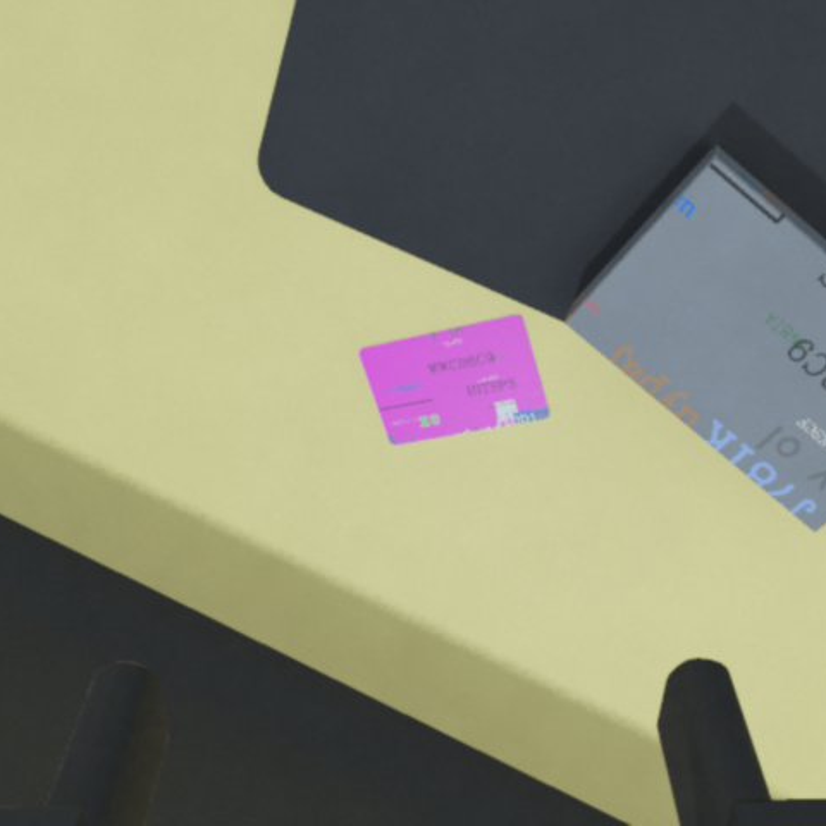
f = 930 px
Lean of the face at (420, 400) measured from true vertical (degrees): 90
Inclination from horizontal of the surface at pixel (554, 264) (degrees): 0
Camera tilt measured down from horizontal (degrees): 60
